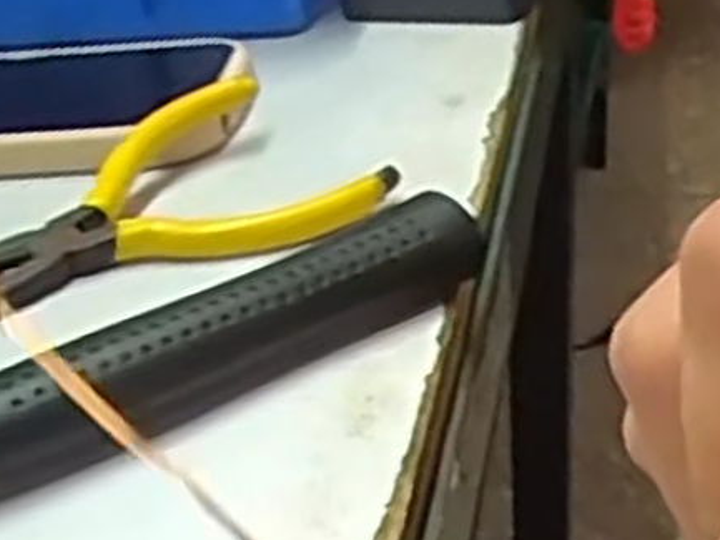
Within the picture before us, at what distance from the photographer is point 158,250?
30.5 centimetres

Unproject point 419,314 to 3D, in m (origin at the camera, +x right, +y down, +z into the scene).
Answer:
(0.013, 0.010, 0.274)

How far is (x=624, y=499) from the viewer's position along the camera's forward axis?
1397 mm

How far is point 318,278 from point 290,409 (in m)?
0.029

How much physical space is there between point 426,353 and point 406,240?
0.025 meters

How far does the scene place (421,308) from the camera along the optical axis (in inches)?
10.80

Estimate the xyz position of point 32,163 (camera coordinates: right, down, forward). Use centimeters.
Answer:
(-9.3, -3.0, 35.9)

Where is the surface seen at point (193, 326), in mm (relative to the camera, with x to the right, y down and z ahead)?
(-32, 11, 242)

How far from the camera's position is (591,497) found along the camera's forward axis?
54.99 inches

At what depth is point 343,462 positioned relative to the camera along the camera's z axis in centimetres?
23.5

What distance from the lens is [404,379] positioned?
253mm

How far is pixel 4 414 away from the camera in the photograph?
222 mm

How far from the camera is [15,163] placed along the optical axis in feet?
1.180

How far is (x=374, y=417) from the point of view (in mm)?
243

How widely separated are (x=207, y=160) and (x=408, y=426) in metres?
0.145
